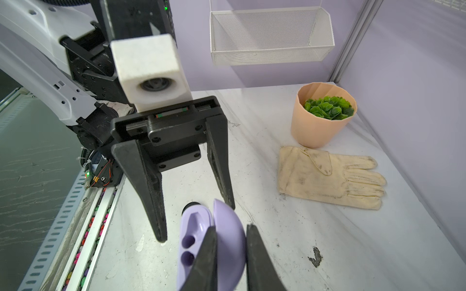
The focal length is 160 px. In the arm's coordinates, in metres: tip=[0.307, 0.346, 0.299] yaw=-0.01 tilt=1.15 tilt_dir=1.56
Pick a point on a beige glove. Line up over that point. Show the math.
Beige glove: at (321, 176)
Spot straight below the gripper: (228, 267)
Offset right in the image: about 0.233 m
Offset up in the image: about 0.169 m
Image right, in the arm's axes = (cos(yaw), sin(yaw)) = (cos(-0.01), sin(-0.01)) = (1.000, -0.010)
Image up, in the arm's axes = (-sin(yaw), cos(yaw)) = (0.010, 1.000)
Move = offset right * image right + offset up * image up = 0.233 * (1.000, -0.010) + 0.169 * (0.010, 1.000) = (0.235, 0.167) m
Goal = tip + move = (0.307, 0.346) + (0.235, 0.167) = (0.542, 0.513) m
Length of the move = sqrt(0.235^2 + 0.167^2) = 0.288 m
Already lined up (within 0.02 m)? 0.288 >= 0.02, so no
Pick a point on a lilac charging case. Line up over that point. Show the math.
Lilac charging case: at (196, 217)
Spot straight below the gripper: (228, 267)
Offset right in the image: about -0.022 m
Offset up in the image: about 0.012 m
Image right, in the arm's axes = (cos(yaw), sin(yaw)) = (cos(-0.01), sin(-0.01)) = (1.000, -0.010)
Image up, in the arm's axes = (-sin(yaw), cos(yaw)) = (0.010, 1.000)
Move = offset right * image right + offset up * image up = -0.022 * (1.000, -0.010) + 0.012 * (0.010, 1.000) = (-0.022, 0.012) m
Goal = tip + move = (0.307, 0.346) + (-0.022, 0.012) = (0.285, 0.358) m
Length of the move = sqrt((-0.022)^2 + 0.012^2) = 0.025 m
Already lined up (within 0.02 m)? 0.025 >= 0.02, so no
